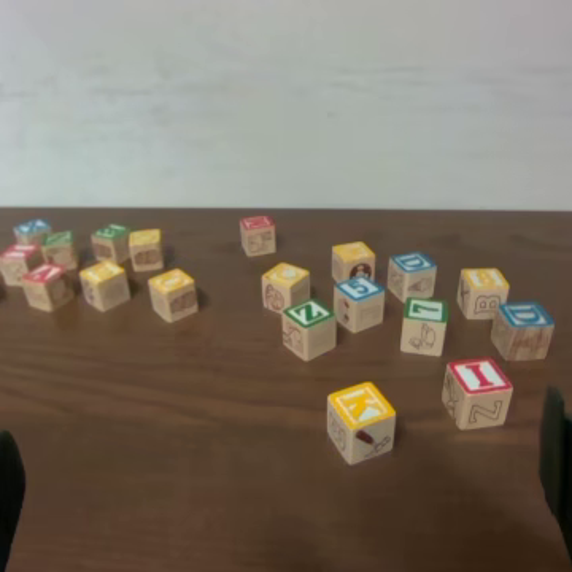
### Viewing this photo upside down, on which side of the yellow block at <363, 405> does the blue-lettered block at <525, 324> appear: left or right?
left

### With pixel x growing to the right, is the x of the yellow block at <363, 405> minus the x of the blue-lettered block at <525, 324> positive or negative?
negative

